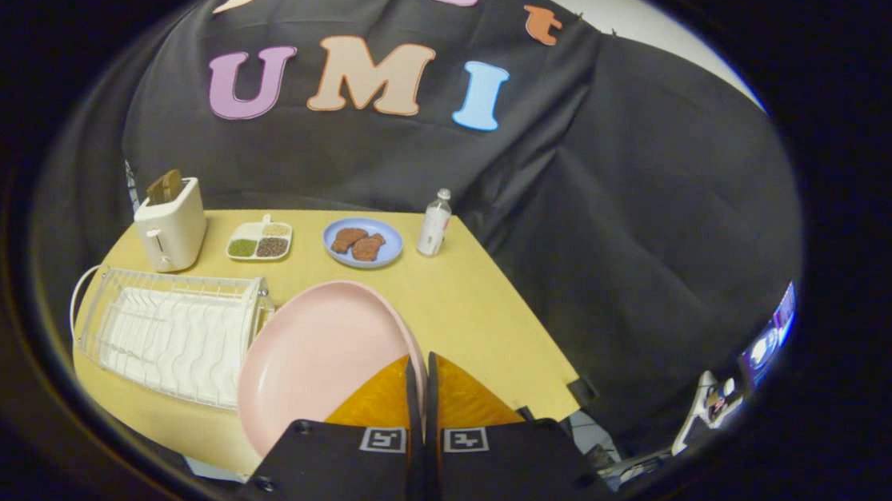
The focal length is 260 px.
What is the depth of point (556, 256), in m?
0.981
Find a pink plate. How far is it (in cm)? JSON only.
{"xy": [302, 350], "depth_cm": 21.7}
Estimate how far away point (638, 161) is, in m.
0.625
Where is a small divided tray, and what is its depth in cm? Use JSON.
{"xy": [270, 234], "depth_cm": 60.7}
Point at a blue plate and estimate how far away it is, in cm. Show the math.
Position in the image: (373, 226)
Edges: (323, 242), (402, 242)
Span in the image = 402 - 323 = 79 px
Actual span: about 20.9 cm
Distance = focal length * actual span / span in the image = 260 * 20.9 / 79 = 68.8 cm
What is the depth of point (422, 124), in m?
0.783
